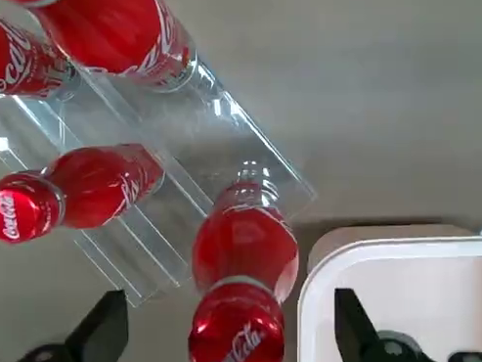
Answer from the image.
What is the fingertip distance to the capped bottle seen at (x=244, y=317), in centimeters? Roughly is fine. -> 5
